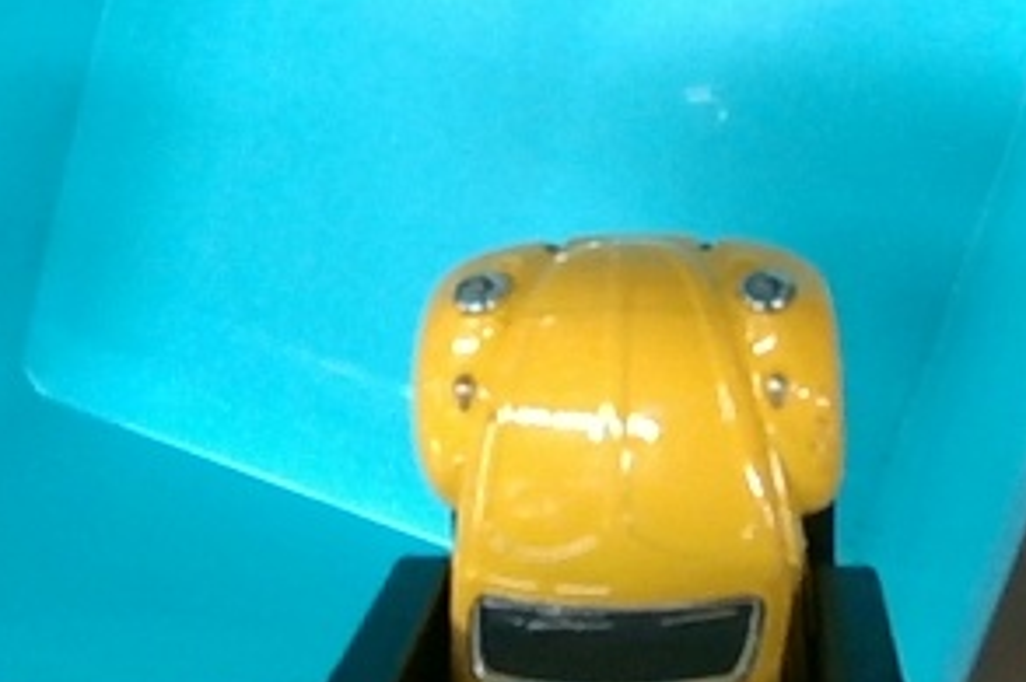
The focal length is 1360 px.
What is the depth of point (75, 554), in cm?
29.8
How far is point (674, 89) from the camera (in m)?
0.323
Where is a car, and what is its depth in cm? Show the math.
Location: (621, 473)
Edges: (449, 619), (821, 619)
Size in pixels = 821 - 449 = 372 px
Actual size ~ 3.9 cm
Depth = focal length * actual size / size in pixels = 1360 * 3.9 / 372 = 14.3 cm
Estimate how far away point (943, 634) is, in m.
0.241
